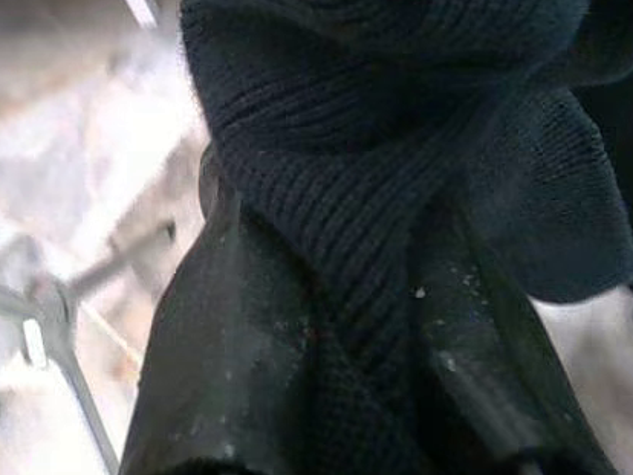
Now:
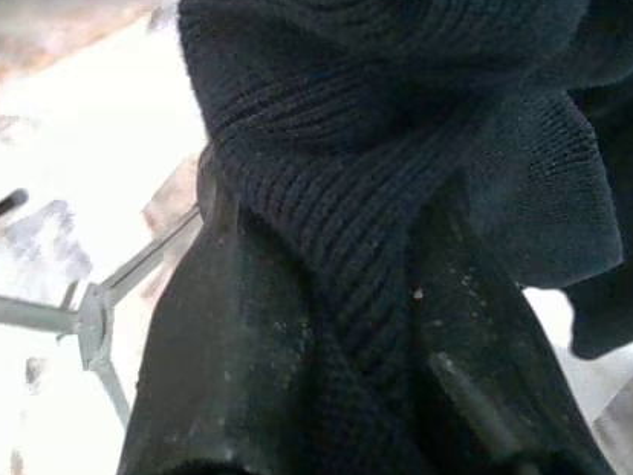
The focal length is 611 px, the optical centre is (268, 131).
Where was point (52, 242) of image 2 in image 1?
[20, 272]
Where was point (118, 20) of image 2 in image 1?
[79, 67]
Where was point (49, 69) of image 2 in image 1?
[14, 116]
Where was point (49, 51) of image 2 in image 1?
[13, 99]
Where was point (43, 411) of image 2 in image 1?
[12, 441]
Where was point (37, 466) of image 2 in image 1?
out of view
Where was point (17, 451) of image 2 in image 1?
out of view
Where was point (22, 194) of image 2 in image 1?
out of view
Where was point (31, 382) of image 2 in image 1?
out of view
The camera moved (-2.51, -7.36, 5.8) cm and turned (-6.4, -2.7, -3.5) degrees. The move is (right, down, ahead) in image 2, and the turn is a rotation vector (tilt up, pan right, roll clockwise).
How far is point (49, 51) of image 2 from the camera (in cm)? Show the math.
Match in image 1: (13, 99)
Lens distortion: small
Corrected for the turn = (13, 99) rotated by (6.4, 2.7, 3.5) degrees = (47, 16)
Parallax in y = 16 − 51 = -35 px
Pixels from centre = 16 − 131 = -115 px
Depth = (focal length × move down − pixels from centre × move ahead) ÷ parallax = (611 × (-7.36) − (-115) × 5.8) ÷ (-35) = (-4496.96 − (-667)) ÷ (-35) = -3829.96 ÷ (-35) = 109.4 cm
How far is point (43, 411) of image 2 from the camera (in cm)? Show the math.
Match in image 1: (12, 441)
Lens distortion: small
Corrected for the turn = (12, 441) rotated by (6.4, 2.7, 3.5) degrees = (41, 341)
Parallax in y = 341 − 411 = -70 px
Pixels from centre = 341 − 131 = 210 px
Depth = (focal length × move down − pixels from centre × move ahead) ÷ parallax = (611 × (-7.36) − 210 × 5.8) ÷ (-70) = (-4496.96 − 1218) ÷ (-70) = -5714.96 ÷ (-70) = 81.6 cm
